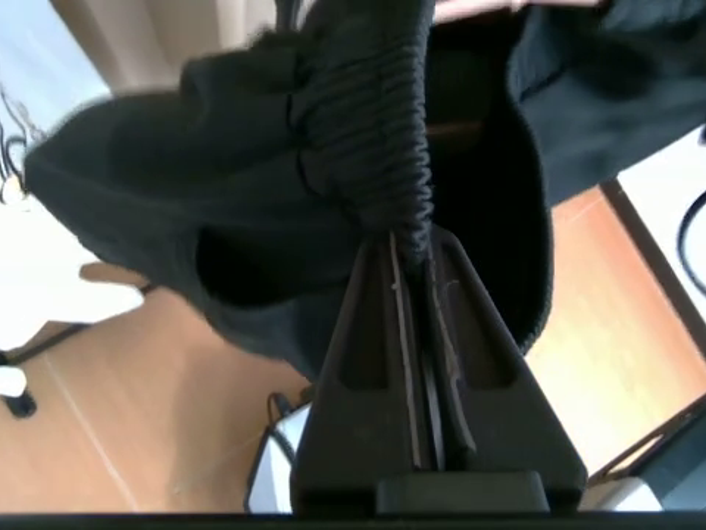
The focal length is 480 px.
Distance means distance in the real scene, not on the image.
distance the spot at pixel (674,324) to the spot at pixel (168,430): 5.0 feet
the spot at pixel (674,324) to the spot at pixel (168,430) depth separation: 1.0 feet
closest to lens, the spot at pixel (243,468) or the spot at pixel (602,298): the spot at pixel (243,468)
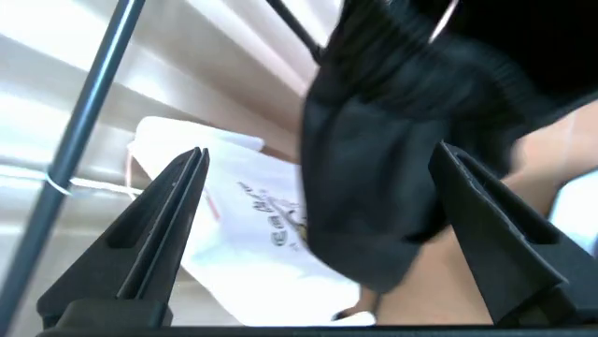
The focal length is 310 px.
distance the spot at pixel (70,15) to the spot at pixel (170,109): 0.8 feet
the spot at pixel (251,149) to the spot at pixel (70,15) depth separation: 1.1 feet
closest to lens, the spot at pixel (258,244) or the spot at pixel (434,294): the spot at pixel (258,244)
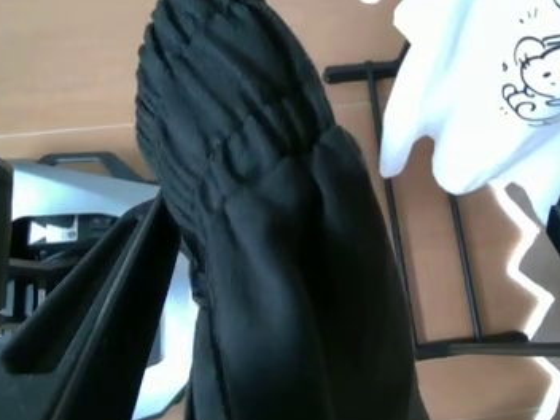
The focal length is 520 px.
distance the spot at pixel (470,261) to the spot at pixel (61,225): 3.1 feet
the spot at pixel (53,107) to the spot at pixel (61,225) depth separation: 0.9 feet
closest to lens, the spot at pixel (56,218) or the spot at pixel (470,261): the spot at pixel (56,218)
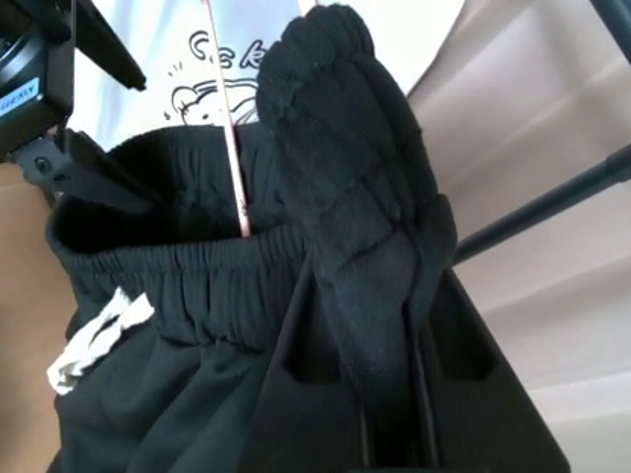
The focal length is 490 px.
distance the spot at pixel (602,72) to the spot at pixel (478,183): 0.8 feet
the spot at pixel (478,183) to the spot at pixel (593,136) depth separation: 0.5 feet
closest to lens, the spot at pixel (602,72) or the spot at pixel (38,438): the spot at pixel (602,72)
